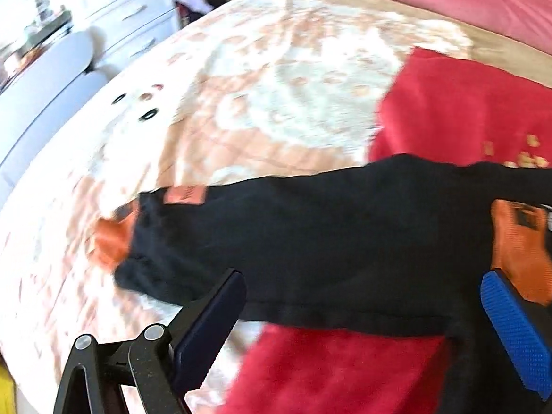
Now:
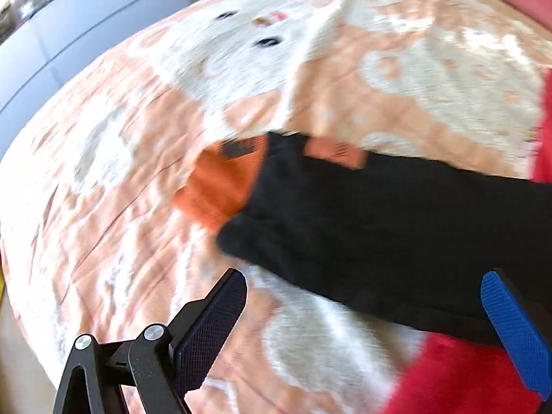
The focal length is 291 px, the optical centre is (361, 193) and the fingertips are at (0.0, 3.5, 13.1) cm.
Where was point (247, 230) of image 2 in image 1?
[128, 269]
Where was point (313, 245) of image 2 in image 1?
[166, 269]
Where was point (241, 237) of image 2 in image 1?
[124, 275]
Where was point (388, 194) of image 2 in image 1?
[220, 217]
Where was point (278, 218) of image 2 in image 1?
[147, 255]
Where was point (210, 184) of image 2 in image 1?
[107, 242]
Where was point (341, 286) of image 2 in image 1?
[187, 296]
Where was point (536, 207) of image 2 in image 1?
[365, 190]
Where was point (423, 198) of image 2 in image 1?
[246, 213]
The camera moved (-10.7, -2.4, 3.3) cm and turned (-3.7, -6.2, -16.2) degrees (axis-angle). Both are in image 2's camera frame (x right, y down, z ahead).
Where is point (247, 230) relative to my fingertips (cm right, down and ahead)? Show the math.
In image 1: (128, 269)
Lens distortion: too large to triangulate
Estimated depth ~ 15.8 cm
Right of the camera ~ -6.6 cm
Down from the camera ~ 2.2 cm
Offset = (right, down, depth) - fingertips = (-6.6, 2.2, 15.8) - (0.0, 3.5, 13.1) = (-6.6, -1.3, 2.7) cm
Would closing now pinch that exact spot? no
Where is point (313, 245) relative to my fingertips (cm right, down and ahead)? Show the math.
In image 1: (166, 269)
Lens distortion: too large to triangulate
Estimated depth ~ 16.1 cm
Right of the camera = (x - centre x) * depth / focal length = (313 - 361) * 16.1 / 291 = -2.7 cm
Down from the camera = (y - centre y) * depth / focal length = (245 - 193) * 16.1 / 291 = 2.9 cm
Offset = (right, down, depth) - fingertips = (-2.7, 2.9, 16.1) - (0.0, 3.5, 13.1) = (-2.7, -0.6, 3.0) cm
Would closing now pinch that exact spot? no
